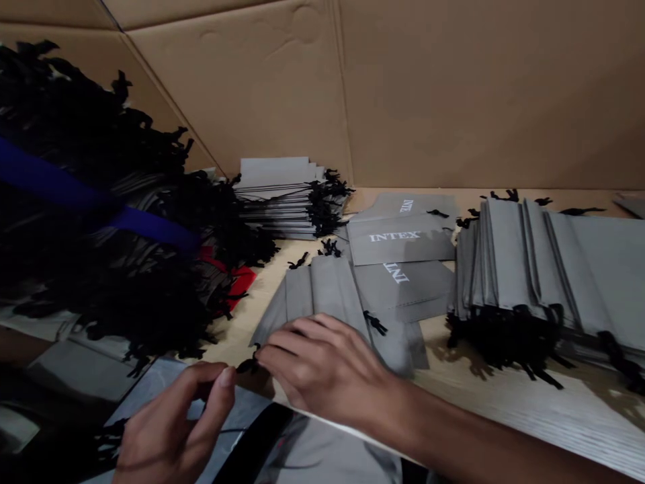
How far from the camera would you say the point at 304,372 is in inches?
6.84

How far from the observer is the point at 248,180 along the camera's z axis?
51.1cm

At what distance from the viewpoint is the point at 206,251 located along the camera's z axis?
314 millimetres

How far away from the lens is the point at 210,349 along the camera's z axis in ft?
0.968

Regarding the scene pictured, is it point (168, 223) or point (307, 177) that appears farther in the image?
point (307, 177)

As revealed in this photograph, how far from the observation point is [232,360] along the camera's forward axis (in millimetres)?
281

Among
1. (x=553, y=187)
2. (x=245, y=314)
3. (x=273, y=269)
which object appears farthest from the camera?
(x=553, y=187)

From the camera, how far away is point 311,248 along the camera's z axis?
42.0cm

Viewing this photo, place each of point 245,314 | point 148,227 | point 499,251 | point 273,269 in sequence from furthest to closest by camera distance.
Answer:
point 273,269, point 245,314, point 148,227, point 499,251

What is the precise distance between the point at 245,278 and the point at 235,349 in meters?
0.144

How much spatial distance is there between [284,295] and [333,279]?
0.079 metres

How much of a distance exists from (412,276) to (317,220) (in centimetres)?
21.7

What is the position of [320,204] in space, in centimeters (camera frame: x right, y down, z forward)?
(-0.4, -9.3, 39.8)

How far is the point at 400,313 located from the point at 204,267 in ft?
0.940

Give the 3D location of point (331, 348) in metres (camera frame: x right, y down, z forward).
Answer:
(0.008, 0.127, 0.190)

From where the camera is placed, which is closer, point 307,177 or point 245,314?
point 245,314

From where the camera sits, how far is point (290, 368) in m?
0.179

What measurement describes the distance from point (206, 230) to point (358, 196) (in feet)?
1.324

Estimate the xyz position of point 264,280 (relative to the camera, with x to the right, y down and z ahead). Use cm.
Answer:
(-10.2, 9.2, 37.8)

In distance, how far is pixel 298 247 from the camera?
436 millimetres

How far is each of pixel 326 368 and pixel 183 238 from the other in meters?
0.252

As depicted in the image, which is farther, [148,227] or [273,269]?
[273,269]

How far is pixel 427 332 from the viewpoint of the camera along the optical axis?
0.844ft
